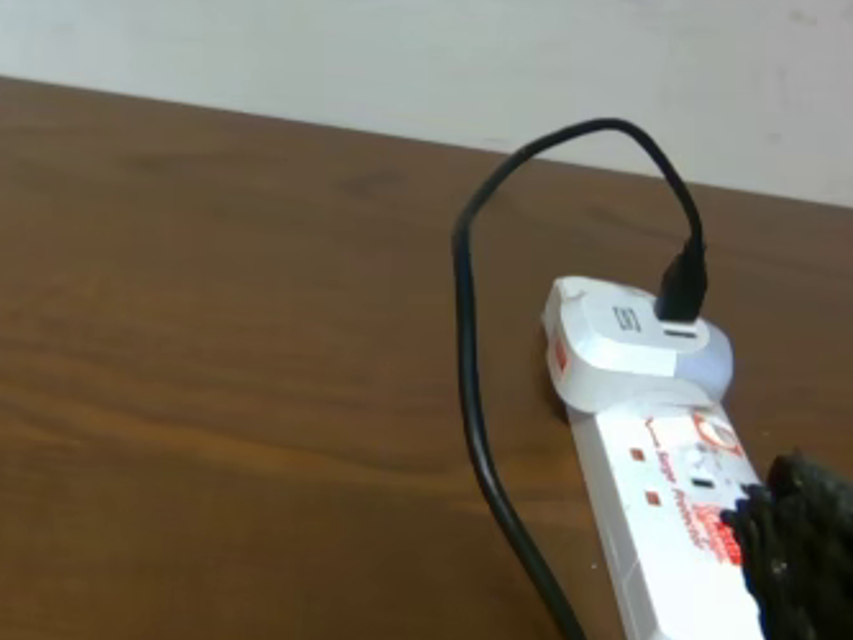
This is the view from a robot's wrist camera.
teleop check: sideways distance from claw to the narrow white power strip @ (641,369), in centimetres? From here, 13.2 centimetres right.
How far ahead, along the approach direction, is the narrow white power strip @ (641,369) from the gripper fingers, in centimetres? About 21.8 centimetres.
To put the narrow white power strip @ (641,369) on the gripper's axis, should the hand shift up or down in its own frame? Move down.
